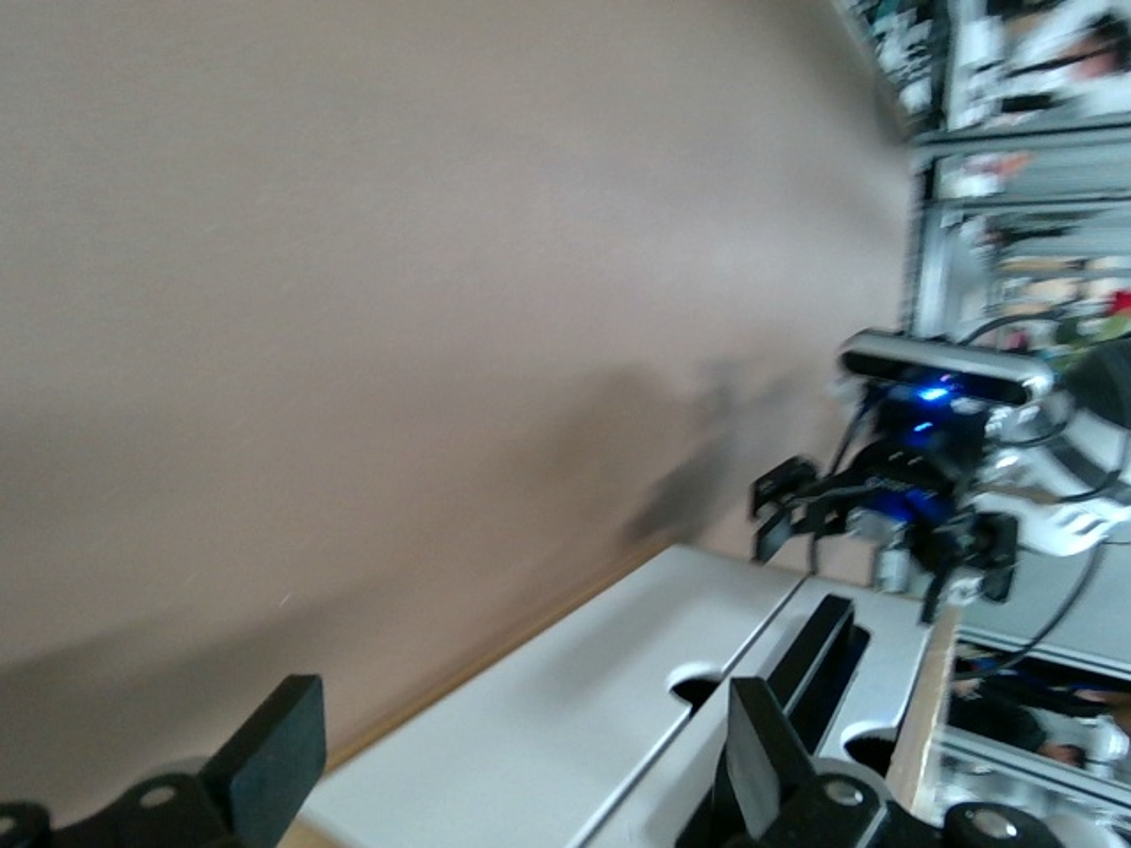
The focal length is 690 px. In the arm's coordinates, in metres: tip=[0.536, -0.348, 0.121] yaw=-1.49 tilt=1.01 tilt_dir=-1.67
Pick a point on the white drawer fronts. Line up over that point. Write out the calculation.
White drawer fronts: pixel (582, 709)
Where the gripper would land: (222, 572)
Error right in the picture ≈ 0.121 m
Error up in the picture ≈ -0.103 m
Picture right, in the arm's axes = (cos(yaw), sin(yaw)) = (cos(-1.49), sin(-1.49)) = (0.081, -0.997)
Picture up, in the arm's axes = (-sin(yaw), cos(yaw)) = (0.997, 0.081)
Move = error right · picture right + error up · picture up = 0.121 · (0.081, -0.997) + (-0.103) · (0.997, 0.081) = (-0.093, -0.129) m
Goal = tip + move = (0.536, -0.348) + (-0.093, -0.129) = (0.443, -0.477) m
Distance to move = √((-0.093)² + (-0.129)²) = 0.159 m
Lined up before moving (within 0.02 m)? 0.159 ≥ 0.02, so no
